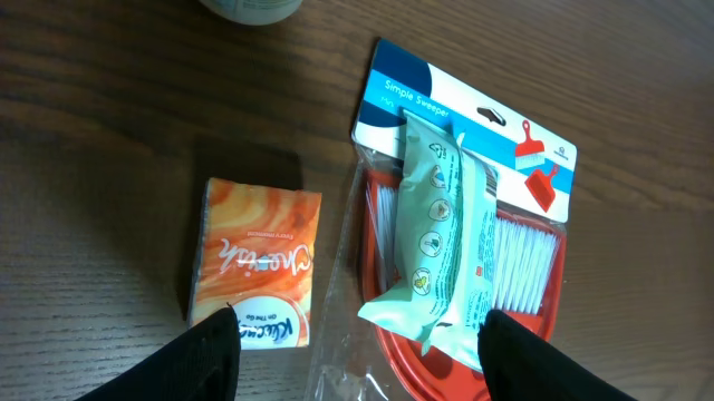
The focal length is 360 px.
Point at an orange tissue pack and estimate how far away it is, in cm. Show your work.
Pixel: (256, 267)
Edges: (245, 350), (258, 185)
Size in the image = √((258 − 245)² + (350 − 185)²) = 166 px
Actual size ≈ 7.2 cm
Depth = focal length × actual size ÷ size in the image = 360 × 7.2 ÷ 166 = 15.6 cm
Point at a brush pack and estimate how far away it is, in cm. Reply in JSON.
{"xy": [524, 265], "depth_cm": 25.5}
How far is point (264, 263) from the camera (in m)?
0.160
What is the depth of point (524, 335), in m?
0.076
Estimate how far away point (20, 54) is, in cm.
15.2
